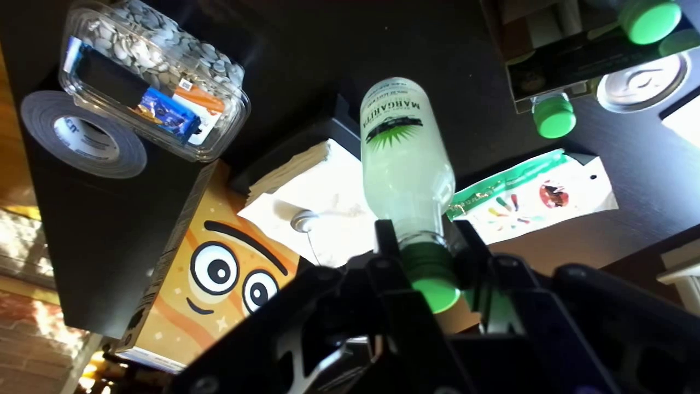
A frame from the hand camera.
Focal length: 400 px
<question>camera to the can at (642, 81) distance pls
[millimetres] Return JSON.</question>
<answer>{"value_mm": 260}</answer>
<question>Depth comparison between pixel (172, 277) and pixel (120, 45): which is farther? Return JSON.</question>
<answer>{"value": "pixel (172, 277)"}</answer>
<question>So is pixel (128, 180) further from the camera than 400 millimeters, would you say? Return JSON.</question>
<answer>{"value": true}</answer>
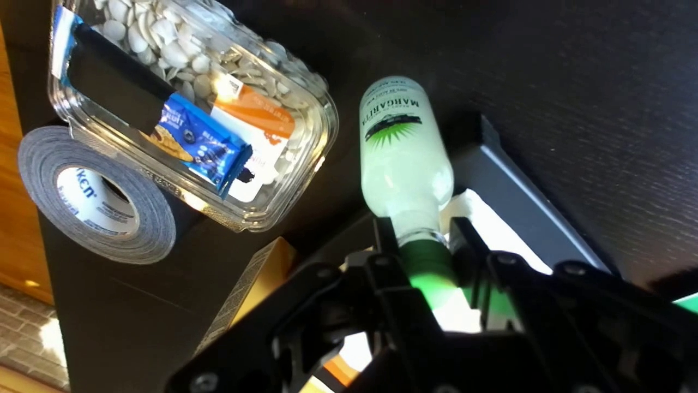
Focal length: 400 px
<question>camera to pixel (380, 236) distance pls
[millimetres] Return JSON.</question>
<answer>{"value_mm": 148}</answer>
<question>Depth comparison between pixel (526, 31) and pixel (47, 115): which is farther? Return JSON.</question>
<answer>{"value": "pixel (47, 115)"}</answer>
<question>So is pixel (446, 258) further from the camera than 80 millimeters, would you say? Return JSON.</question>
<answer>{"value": true}</answer>
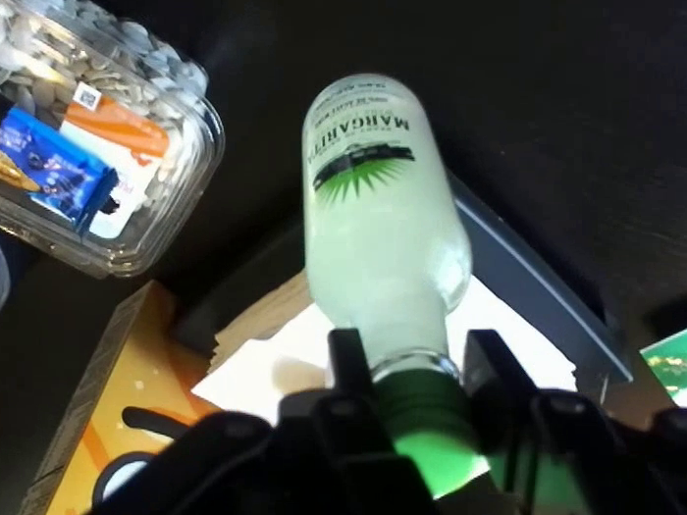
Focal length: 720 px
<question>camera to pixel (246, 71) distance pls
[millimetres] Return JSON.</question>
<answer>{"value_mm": 409}</answer>
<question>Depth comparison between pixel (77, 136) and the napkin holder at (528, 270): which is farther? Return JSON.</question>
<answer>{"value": "napkin holder at (528, 270)"}</answer>
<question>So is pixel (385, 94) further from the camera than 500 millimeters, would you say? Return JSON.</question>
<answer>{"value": false}</answer>
